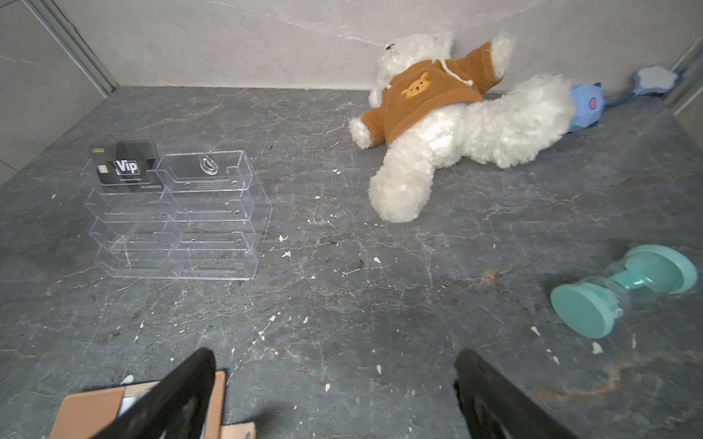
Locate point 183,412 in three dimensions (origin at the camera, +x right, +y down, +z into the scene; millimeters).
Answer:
(-45, 53, 72)

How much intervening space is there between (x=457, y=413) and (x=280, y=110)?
496 mm

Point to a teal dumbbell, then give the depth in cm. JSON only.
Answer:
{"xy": [623, 289], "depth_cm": 21.6}

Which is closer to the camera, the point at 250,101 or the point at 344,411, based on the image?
the point at 344,411

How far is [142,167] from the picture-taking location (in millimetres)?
291

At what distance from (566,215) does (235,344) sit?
0.40 m

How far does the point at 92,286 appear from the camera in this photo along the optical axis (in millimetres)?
320

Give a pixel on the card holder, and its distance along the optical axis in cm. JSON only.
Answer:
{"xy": [89, 414], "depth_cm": 23.3}

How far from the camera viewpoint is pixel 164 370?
0.25m

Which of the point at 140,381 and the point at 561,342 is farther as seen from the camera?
the point at 140,381

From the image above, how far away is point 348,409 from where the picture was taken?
0.718 ft

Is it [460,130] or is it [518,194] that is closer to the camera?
[460,130]

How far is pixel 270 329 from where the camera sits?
0.866 feet

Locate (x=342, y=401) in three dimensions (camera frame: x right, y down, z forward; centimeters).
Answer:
(0.5, 15.5, 22.2)

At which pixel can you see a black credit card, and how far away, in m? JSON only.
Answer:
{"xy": [127, 169], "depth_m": 0.295}

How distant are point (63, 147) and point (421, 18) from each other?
73.7 cm

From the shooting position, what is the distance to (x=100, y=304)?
304 millimetres

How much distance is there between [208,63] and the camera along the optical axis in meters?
0.56

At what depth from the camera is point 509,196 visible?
31.6 cm
